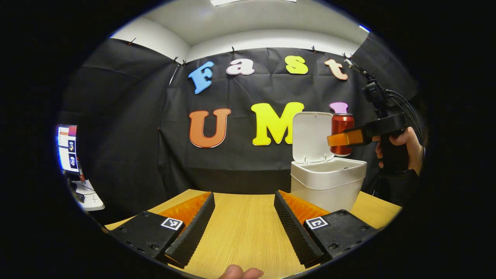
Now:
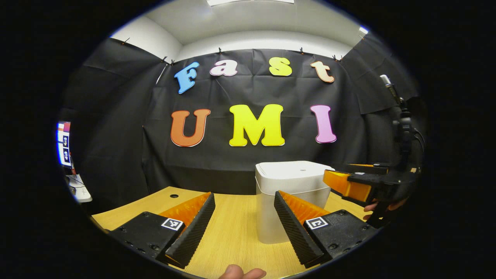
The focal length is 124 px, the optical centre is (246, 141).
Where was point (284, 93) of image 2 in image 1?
[303, 91]
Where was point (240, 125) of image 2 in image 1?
[262, 124]
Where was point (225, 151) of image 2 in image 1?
[249, 150]
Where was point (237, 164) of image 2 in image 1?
[262, 163]
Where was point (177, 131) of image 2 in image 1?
[196, 131]
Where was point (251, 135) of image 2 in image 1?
[275, 133]
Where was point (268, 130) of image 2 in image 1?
[291, 128]
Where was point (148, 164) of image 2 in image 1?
[165, 167]
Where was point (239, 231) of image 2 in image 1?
[273, 231]
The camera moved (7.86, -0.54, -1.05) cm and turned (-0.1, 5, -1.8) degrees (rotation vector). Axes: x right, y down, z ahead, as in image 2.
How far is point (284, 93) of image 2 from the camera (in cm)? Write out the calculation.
Match in image 1: (303, 91)
Lens distortion: too large to triangulate
Depth by eye ~ 75.3 cm
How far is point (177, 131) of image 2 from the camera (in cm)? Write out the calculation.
Match in image 1: (196, 131)
Lens distortion: too large to triangulate
Depth by eye ~ 73.9 cm
